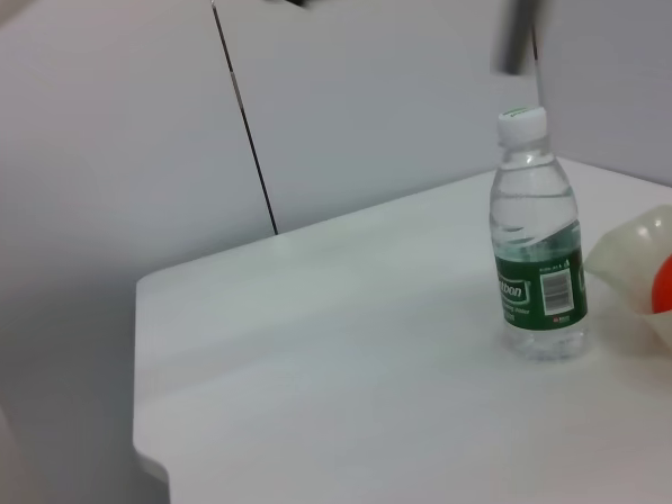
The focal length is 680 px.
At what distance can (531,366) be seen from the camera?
488 millimetres

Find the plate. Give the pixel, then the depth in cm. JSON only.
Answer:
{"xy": [629, 257], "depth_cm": 52.6}

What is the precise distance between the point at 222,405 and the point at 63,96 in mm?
466

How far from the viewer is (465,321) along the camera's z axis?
1.875ft

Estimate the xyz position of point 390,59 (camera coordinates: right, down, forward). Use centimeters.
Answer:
(7.0, -25.0, 88.7)

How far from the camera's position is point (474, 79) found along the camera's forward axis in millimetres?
920

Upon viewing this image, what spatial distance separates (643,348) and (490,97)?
534 millimetres

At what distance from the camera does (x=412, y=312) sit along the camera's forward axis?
0.61m

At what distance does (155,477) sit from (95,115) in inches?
19.39

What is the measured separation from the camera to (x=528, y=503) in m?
0.37

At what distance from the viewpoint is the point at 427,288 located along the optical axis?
64.8 cm

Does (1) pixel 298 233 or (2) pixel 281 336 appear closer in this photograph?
(2) pixel 281 336

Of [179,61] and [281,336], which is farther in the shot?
[179,61]

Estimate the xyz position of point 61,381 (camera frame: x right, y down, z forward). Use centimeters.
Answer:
(-35.7, 16.9, 90.3)

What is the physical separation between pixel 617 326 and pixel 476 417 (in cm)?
14.5

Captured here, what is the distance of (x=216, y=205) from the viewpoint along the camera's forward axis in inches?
35.22

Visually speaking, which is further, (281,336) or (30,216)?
(30,216)

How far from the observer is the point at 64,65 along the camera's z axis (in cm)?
79.9
